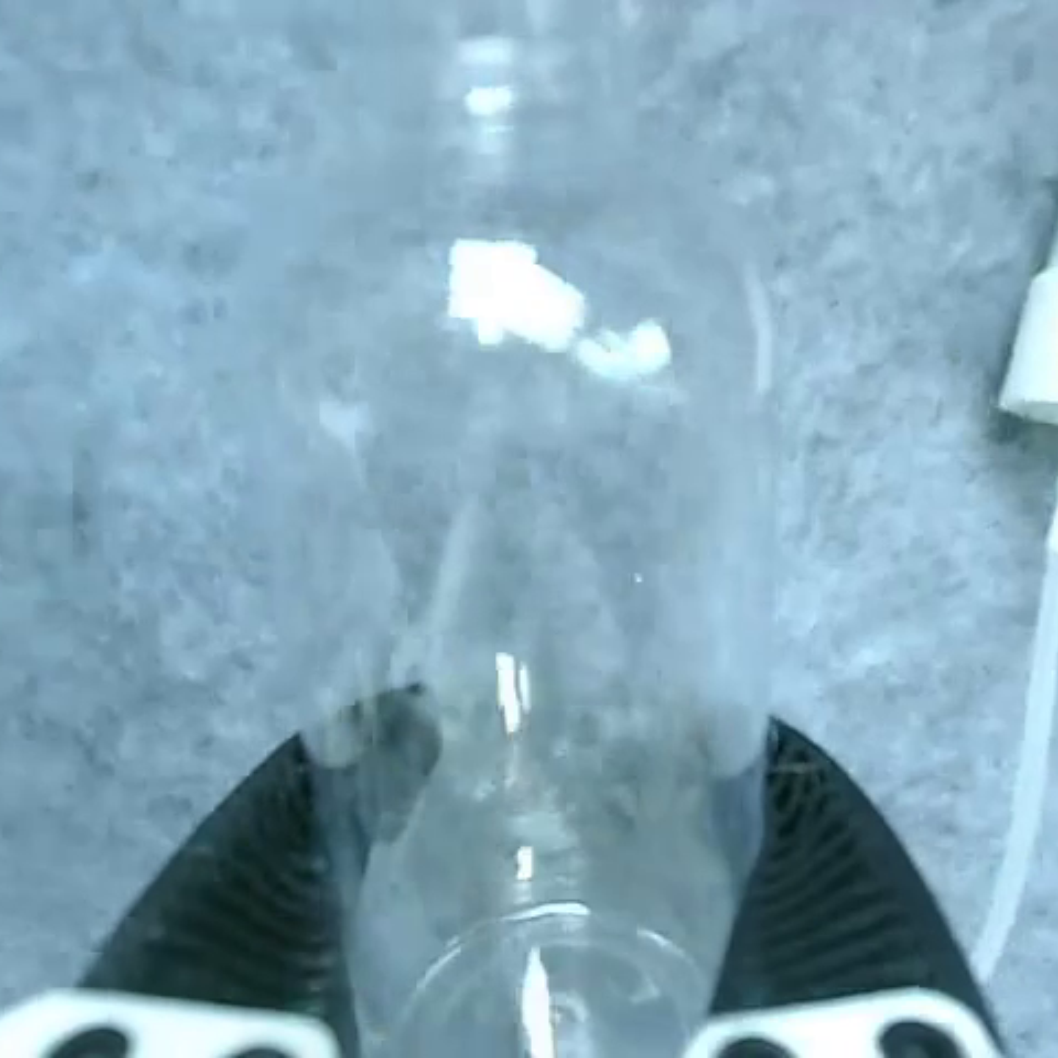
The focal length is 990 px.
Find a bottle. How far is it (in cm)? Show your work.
Pixel: (519, 457)
Edges: (278, 534), (772, 522)
Apparent size = √((772 − 278)² + (534 − 522)²) = 494 px
Physical size ≈ 7.4 cm
Depth = focal length × physical size / apparent size = 990 × 7.4 / 494 = 14.8 cm
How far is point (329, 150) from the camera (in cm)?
13.1
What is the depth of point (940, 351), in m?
0.14
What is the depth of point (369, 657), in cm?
14.8
